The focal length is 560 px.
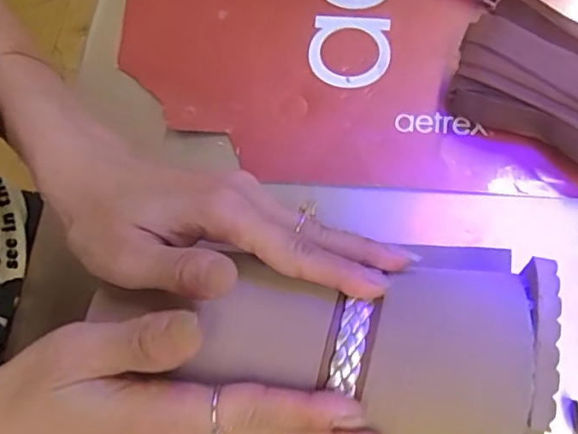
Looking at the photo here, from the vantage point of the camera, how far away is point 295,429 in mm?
220

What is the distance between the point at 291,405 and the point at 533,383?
0.324ft

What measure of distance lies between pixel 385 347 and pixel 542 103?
0.609 ft

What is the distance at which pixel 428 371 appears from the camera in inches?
9.06

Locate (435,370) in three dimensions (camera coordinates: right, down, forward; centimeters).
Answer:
(6.3, 6.5, 22.9)

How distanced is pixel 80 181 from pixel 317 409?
0.487 feet

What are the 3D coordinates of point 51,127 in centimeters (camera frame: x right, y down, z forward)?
(-10.8, -4.0, 29.3)

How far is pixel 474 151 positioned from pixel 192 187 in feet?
0.640

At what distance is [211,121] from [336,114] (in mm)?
83

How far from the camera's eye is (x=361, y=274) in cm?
23.9

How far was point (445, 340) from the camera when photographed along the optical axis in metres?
0.232

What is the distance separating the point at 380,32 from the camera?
0.396 m

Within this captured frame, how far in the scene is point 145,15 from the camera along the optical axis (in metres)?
0.434

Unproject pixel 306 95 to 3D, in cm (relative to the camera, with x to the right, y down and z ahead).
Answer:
(1.6, -8.1, 39.6)

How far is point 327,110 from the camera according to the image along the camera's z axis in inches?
15.22

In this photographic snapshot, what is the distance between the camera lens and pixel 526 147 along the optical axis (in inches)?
13.88

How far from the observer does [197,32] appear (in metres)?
0.422

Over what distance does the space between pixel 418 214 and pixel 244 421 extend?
188 millimetres
